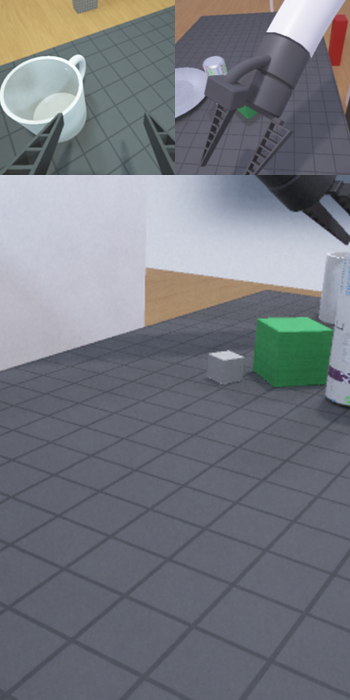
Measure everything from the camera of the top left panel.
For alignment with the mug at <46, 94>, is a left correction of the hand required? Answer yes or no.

yes

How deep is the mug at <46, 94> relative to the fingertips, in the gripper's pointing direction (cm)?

For the fingertips to be even with the mug at <46, 94>, the arm must advance 11.7 cm.

